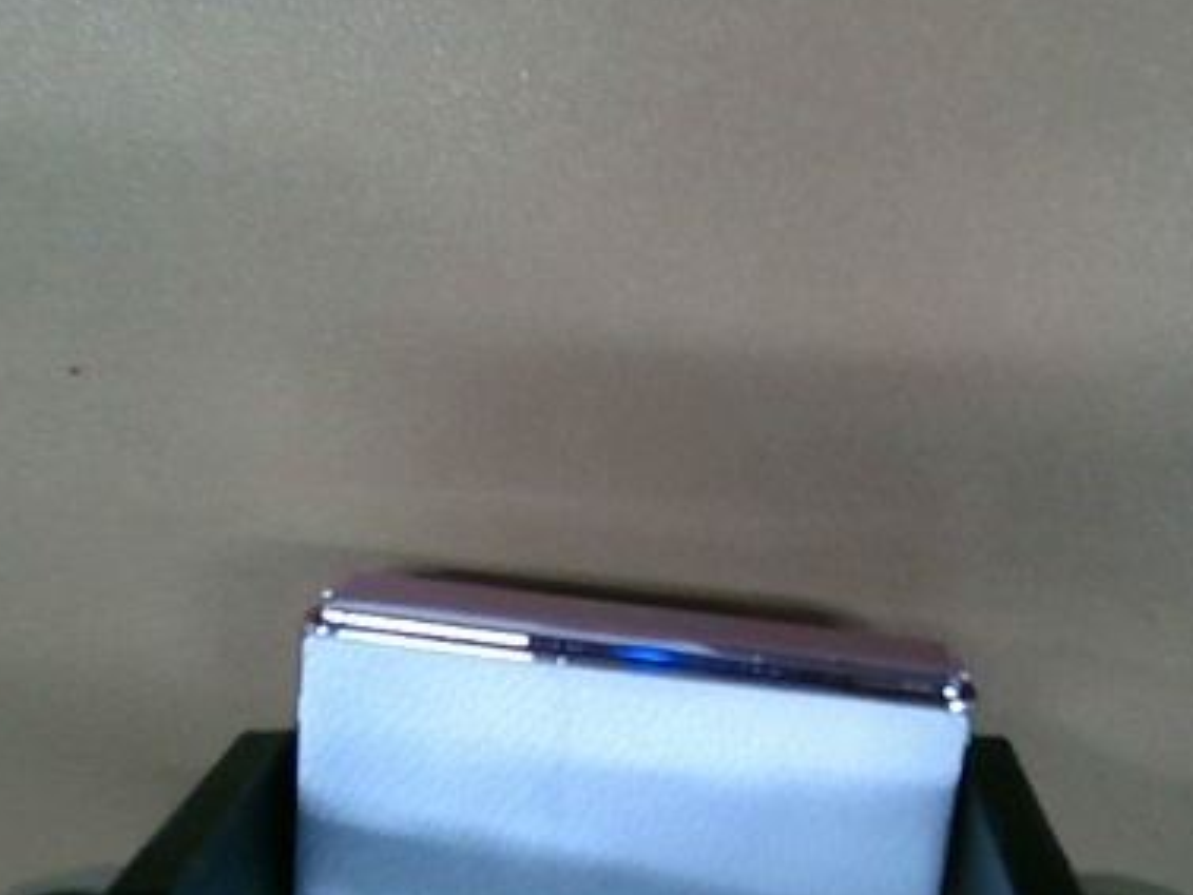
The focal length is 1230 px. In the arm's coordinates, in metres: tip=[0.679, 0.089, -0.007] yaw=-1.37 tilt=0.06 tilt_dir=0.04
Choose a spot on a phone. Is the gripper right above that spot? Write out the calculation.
Phone: pixel (628, 842)
Spot straight below the gripper: (636, 779)
Offset right in the picture ≈ 0.001 m
Offset up in the picture ≈ 0.006 m (measured parallel to the ground, though from here the point appears below the landing spot)
Picture right, in the arm's axes = (cos(yaw), sin(yaw)) = (cos(-1.37), sin(-1.37)) = (0.199, -0.980)
Picture up, in the arm's axes = (-sin(yaw), cos(yaw)) = (0.980, 0.199)
Move = offset right × picture right + offset up × picture up = 0.001 × (0.199, -0.980) + 0.006 × (0.980, 0.199) = (0.006, 0.000) m
New position = tip + move = (0.679, 0.089) + (0.006, 0.000) = (0.685, 0.089) m
Distance to move = √(0.006² + 0.000²) = 0.006 m
Lined up (within 0.02 m)? 0.006 < 0.02, so yes
